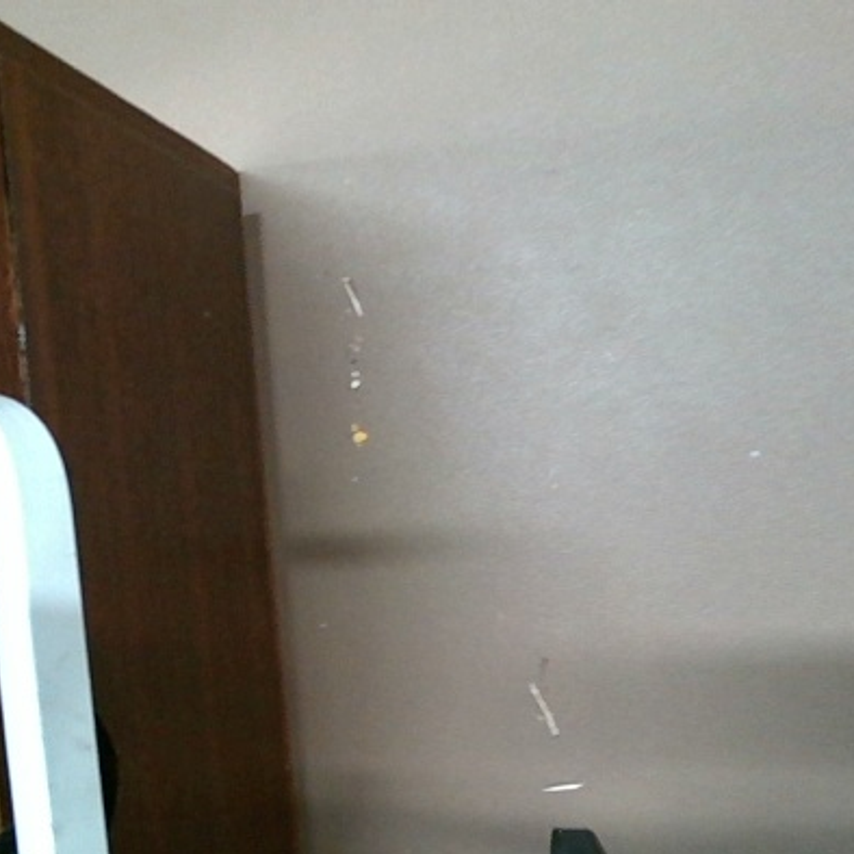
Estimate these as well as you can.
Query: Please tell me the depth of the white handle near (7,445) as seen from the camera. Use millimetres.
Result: about 130 mm
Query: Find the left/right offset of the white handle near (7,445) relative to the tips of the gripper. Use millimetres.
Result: 44 mm left
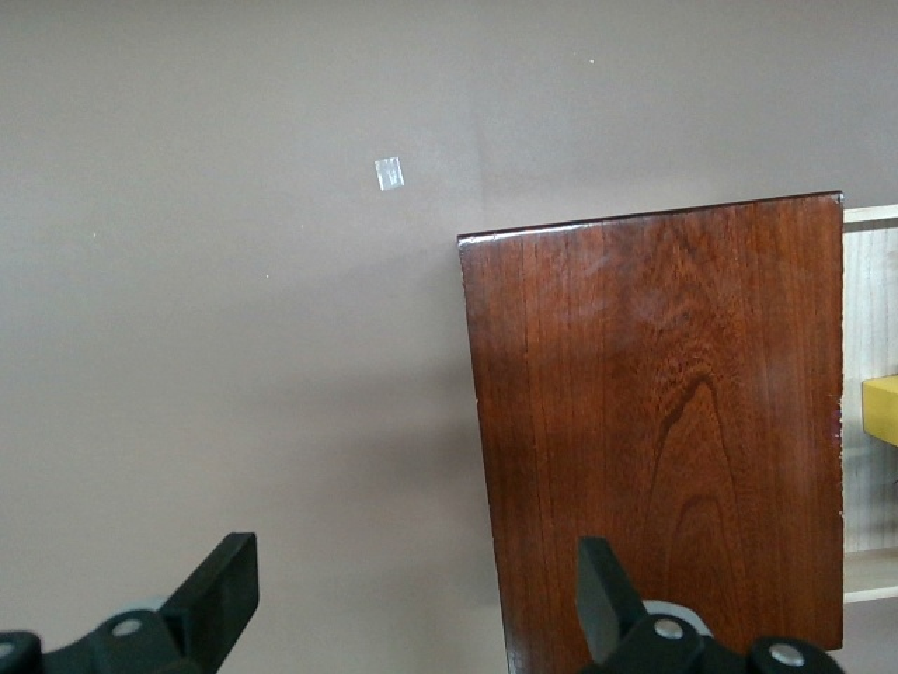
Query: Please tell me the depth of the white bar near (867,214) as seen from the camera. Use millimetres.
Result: about 391 mm
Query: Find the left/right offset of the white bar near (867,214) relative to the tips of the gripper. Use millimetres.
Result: 311 mm right
